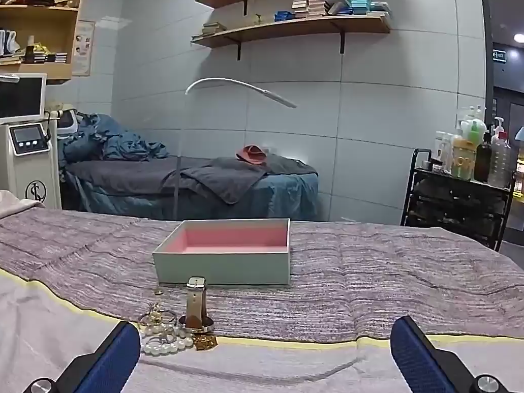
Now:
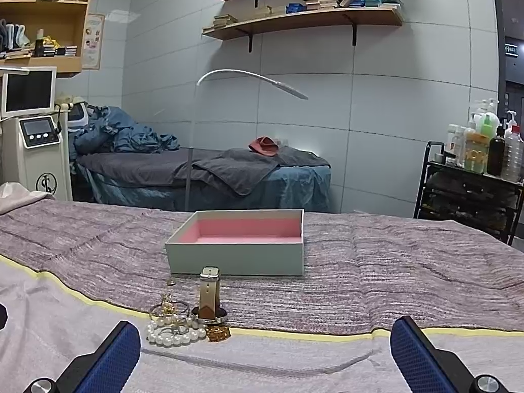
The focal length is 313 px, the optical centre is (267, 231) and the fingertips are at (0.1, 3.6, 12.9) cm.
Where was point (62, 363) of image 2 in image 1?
[54, 369]
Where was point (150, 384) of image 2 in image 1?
[140, 392]
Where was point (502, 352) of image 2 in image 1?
[487, 357]
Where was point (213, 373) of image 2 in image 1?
[201, 381]
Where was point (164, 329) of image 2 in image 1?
[152, 338]
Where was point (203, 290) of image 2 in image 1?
[190, 299]
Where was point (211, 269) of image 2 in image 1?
[197, 278]
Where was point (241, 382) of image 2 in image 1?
[228, 390]
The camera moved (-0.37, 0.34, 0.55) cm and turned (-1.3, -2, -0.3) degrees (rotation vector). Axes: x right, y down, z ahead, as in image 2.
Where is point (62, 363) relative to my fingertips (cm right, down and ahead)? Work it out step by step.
Match in image 1: (54, 369)
Lens distortion: too large to triangulate
Depth ≈ 23.8 cm
Right of the camera ≈ -20.1 cm
Down from the camera ≈ 12.9 cm
From the fingertips = (right, down, depth) − fingertips = (-20.1, 12.9, 23.8) − (0.1, 3.6, 12.9) = (-20.2, 9.3, 10.9) cm
Would the fingertips close on that exact spot? no
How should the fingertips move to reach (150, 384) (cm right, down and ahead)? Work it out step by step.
Match in image 1: (140, 392)
Lens distortion: too large to triangulate
Depth ≈ 23.1 cm
Right of the camera ≈ -9.9 cm
Down from the camera ≈ 13.1 cm
From the fingertips = (right, down, depth) − fingertips = (-9.9, 13.1, 23.1) − (0.1, 3.6, 12.9) = (-10.0, 9.5, 10.2) cm
Would the fingertips close on that exact spot? no
